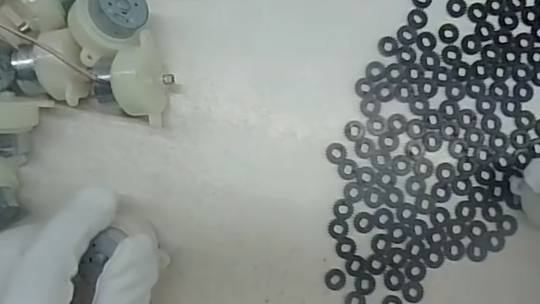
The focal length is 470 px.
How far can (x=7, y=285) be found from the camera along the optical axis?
0.594 ft

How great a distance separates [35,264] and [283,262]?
0.113 metres

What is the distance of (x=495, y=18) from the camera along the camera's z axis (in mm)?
246

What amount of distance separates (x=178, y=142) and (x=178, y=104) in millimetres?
20

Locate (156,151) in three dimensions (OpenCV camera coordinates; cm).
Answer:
(-5.8, 0.0, 23.7)

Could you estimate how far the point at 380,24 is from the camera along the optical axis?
24.4 cm

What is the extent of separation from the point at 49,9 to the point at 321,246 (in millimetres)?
172

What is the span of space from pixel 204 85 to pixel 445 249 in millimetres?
149

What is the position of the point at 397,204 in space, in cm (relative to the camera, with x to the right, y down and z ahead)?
(6.5, 2.7, 23.8)

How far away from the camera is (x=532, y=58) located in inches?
9.67

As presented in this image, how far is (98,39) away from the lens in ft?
0.713

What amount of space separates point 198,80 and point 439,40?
0.128 meters

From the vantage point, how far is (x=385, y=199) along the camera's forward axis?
23.8cm

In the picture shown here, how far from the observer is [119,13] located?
8.25 inches

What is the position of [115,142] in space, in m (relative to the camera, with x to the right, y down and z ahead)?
(-0.078, -0.005, 0.237)

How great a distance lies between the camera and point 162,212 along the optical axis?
0.767ft

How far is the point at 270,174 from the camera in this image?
0.239 metres
